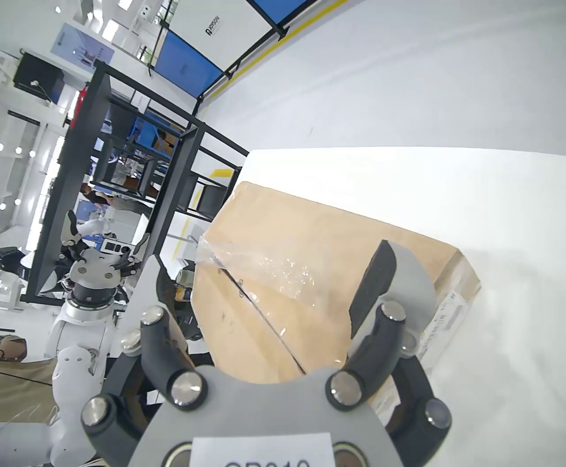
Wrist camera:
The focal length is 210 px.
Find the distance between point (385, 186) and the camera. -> 330 millimetres
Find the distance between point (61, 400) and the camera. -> 348 millimetres
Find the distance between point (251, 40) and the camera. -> 2213 millimetres
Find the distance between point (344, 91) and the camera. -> 1187 millimetres
